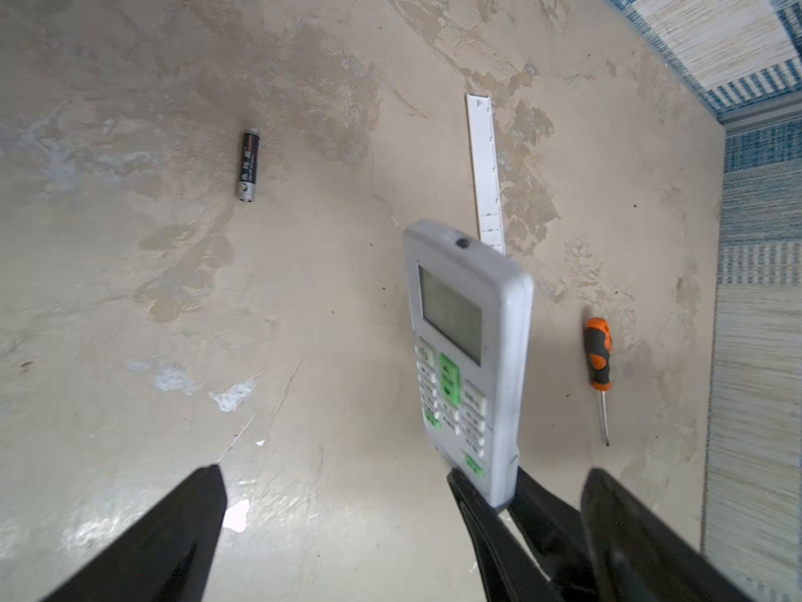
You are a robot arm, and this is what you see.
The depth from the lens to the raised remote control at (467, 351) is 13.7 cm.
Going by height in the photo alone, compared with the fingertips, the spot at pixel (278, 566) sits lower.
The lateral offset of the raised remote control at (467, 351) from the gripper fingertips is 2.6 cm right.
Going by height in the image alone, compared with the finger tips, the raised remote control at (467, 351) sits higher.
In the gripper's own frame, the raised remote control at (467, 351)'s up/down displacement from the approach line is 0.3 cm up.
